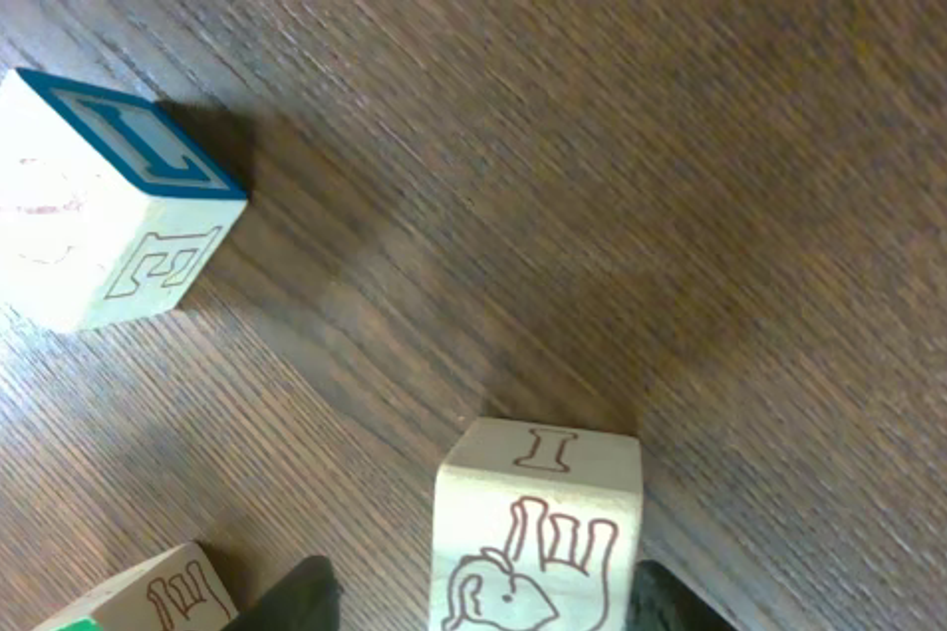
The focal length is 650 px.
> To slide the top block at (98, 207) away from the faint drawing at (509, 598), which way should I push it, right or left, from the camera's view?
left
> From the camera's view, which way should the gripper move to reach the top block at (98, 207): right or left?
left
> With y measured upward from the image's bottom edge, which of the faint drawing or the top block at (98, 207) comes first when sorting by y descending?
the top block
